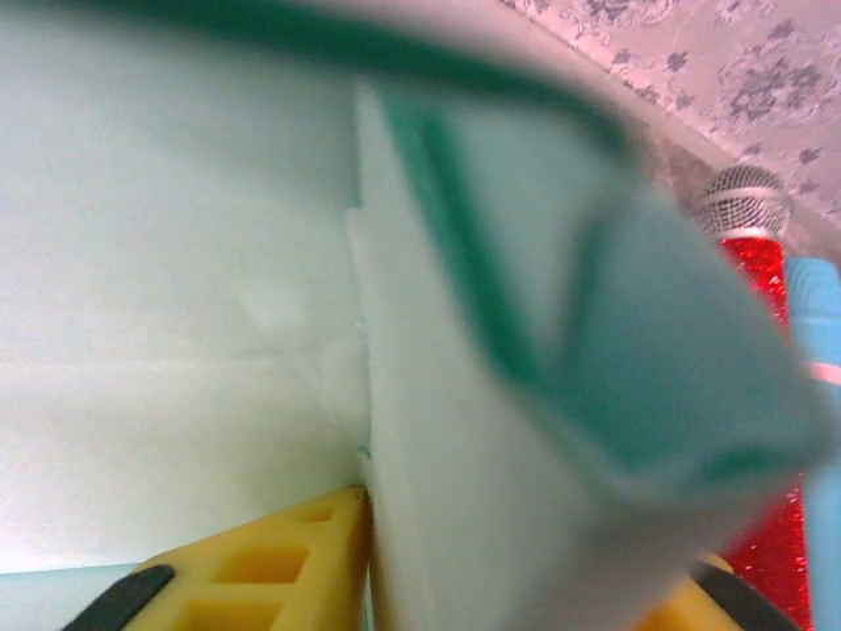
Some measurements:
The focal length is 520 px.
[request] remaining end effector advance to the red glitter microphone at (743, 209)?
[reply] 193 millimeters
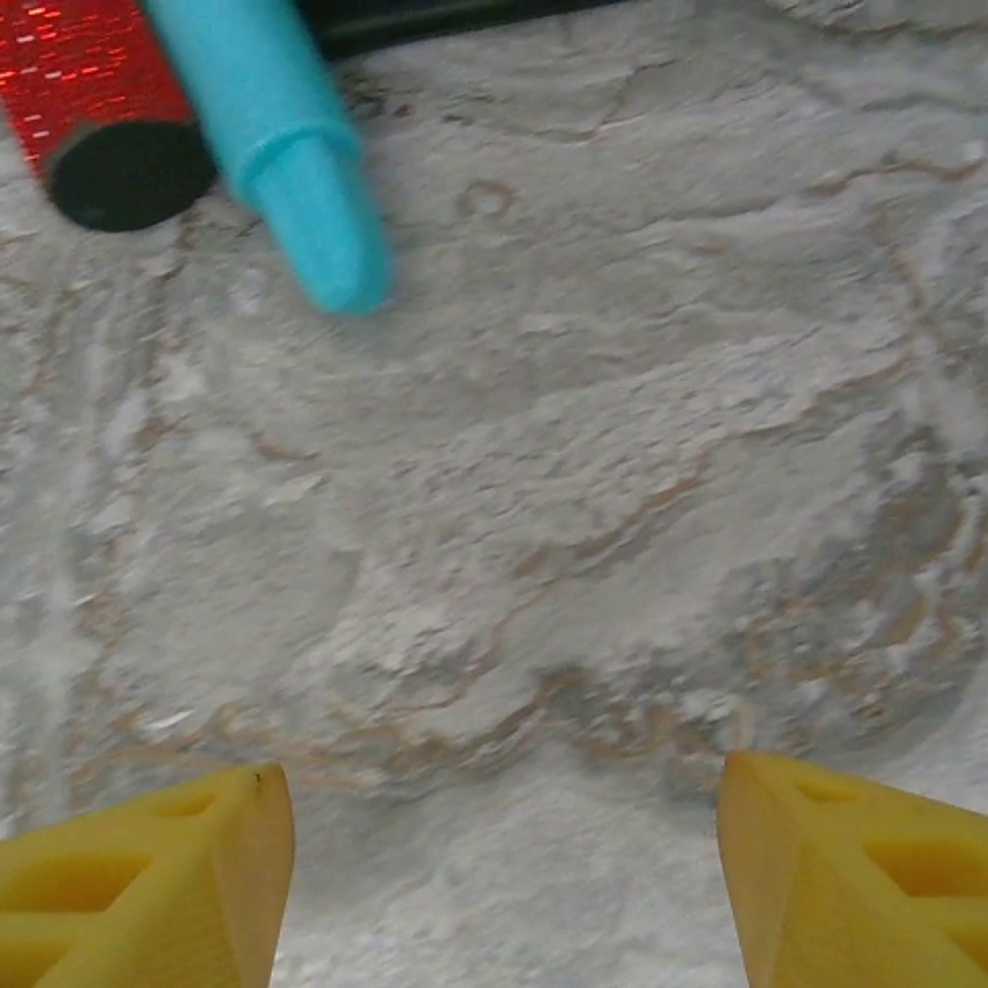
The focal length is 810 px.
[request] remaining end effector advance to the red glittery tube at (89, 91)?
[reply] 123 millimeters
